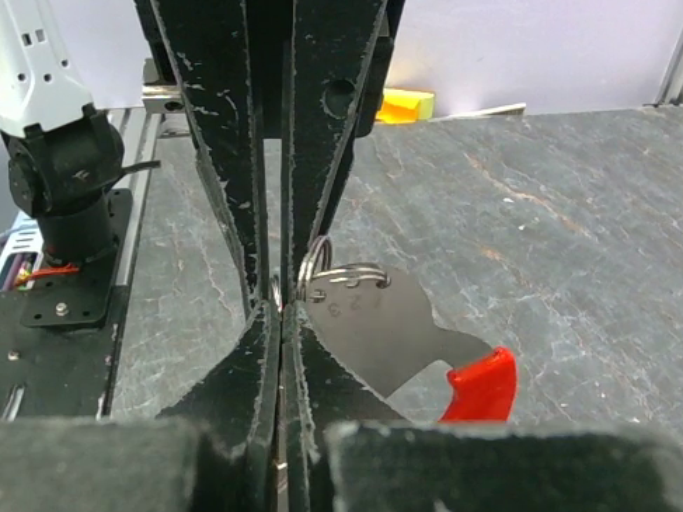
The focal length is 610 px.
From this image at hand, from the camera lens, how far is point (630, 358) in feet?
1.608

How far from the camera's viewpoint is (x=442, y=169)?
69.6 cm

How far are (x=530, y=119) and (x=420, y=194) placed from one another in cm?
23.6

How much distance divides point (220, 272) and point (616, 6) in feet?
2.083

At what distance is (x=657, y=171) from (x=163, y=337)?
565mm

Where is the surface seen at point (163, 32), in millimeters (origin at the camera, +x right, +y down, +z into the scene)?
(-39, -49, 129)

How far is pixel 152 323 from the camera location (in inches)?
19.57

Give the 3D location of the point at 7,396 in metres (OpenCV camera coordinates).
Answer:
(-0.246, 0.104, 0.428)

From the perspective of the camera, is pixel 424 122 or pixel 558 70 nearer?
pixel 424 122

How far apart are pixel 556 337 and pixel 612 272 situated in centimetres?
10.8

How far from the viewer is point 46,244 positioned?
0.519 meters

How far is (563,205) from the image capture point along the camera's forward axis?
0.647 m

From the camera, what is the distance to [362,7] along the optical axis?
0.129 metres

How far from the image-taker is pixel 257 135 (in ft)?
0.479

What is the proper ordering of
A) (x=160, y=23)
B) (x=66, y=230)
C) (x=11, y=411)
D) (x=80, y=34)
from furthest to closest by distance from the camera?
(x=80, y=34), (x=66, y=230), (x=11, y=411), (x=160, y=23)

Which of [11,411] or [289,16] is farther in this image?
[11,411]

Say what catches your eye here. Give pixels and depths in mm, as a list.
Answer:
- flat silver key (384, 333): 167 mm

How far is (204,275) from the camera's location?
54.4 centimetres
